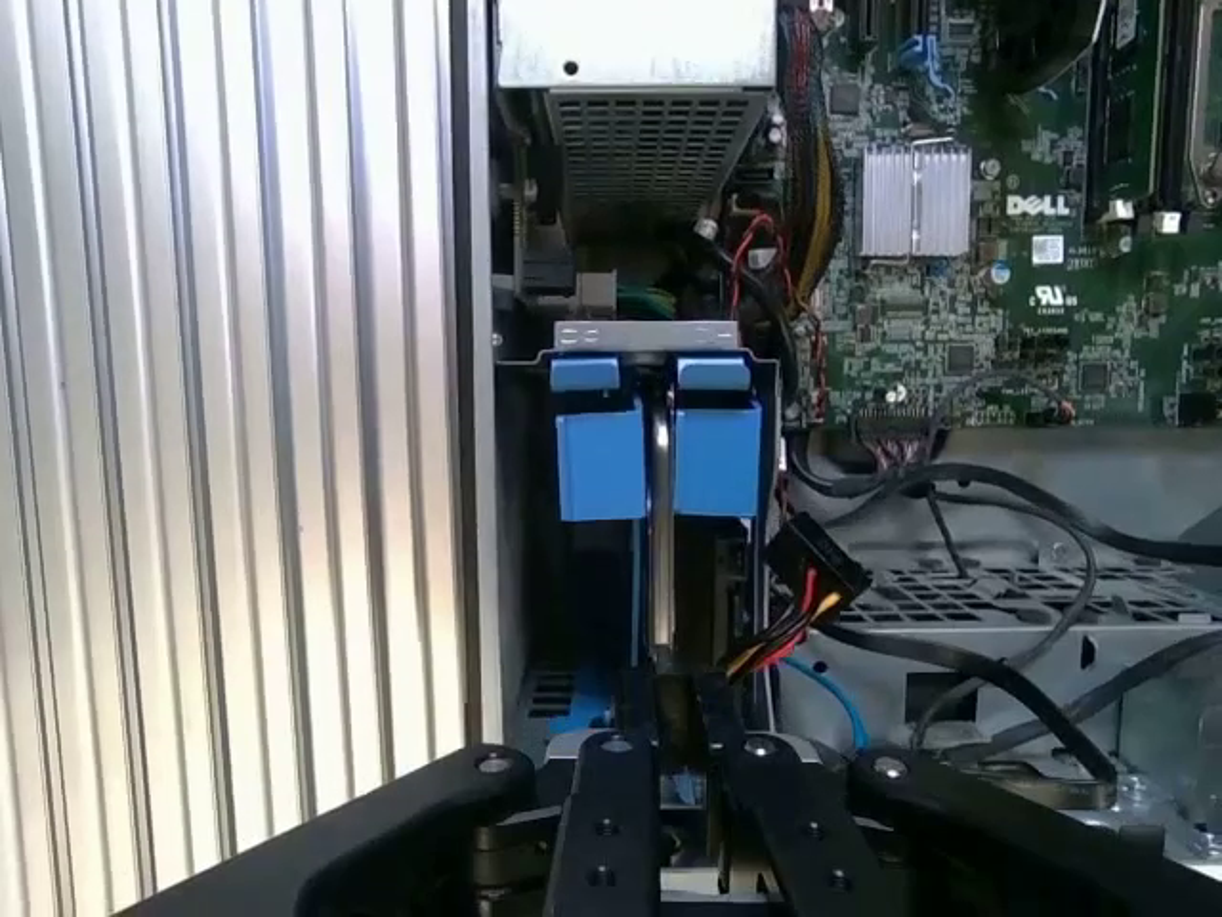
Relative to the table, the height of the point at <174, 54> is 0.00 m.
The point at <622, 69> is 0.16 m above the table.
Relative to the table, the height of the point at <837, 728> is 0.10 m.
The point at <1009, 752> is 0.10 m above the table.
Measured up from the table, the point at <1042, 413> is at 0.02 m.
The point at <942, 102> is 0.02 m above the table.
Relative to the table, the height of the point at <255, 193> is 0.00 m.
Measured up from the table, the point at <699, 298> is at 0.03 m.
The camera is 0.34 m above the table.
